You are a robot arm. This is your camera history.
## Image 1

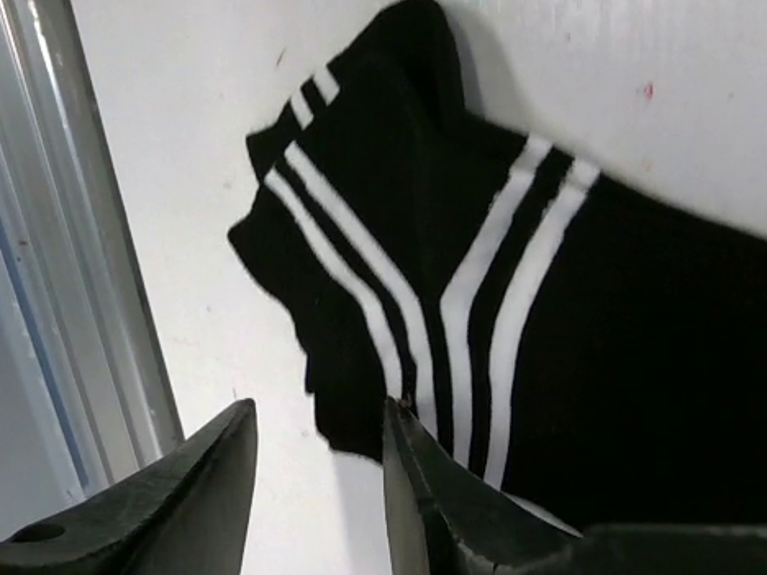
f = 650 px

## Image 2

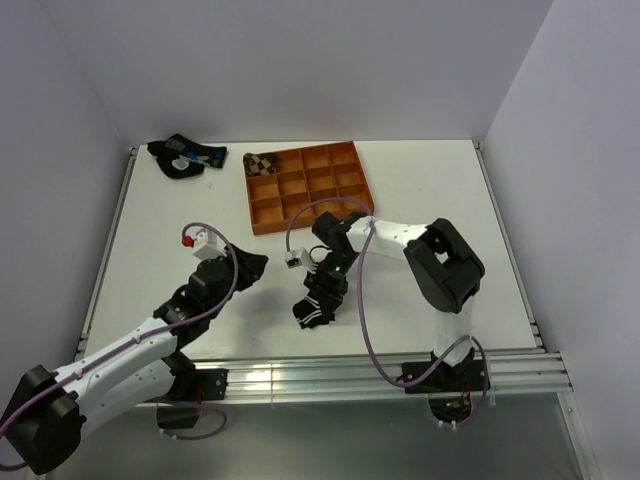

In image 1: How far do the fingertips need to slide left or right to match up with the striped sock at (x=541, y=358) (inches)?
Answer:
right by 1.9
